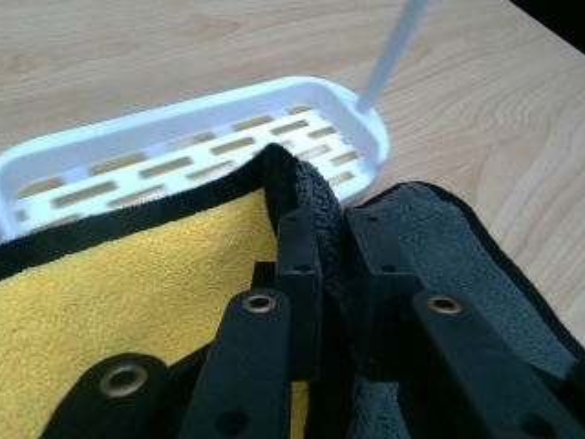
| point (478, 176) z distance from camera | 0.224 metres |
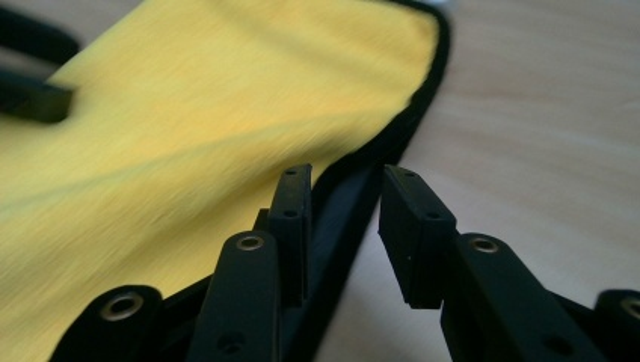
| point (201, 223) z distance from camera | 0.130 metres |
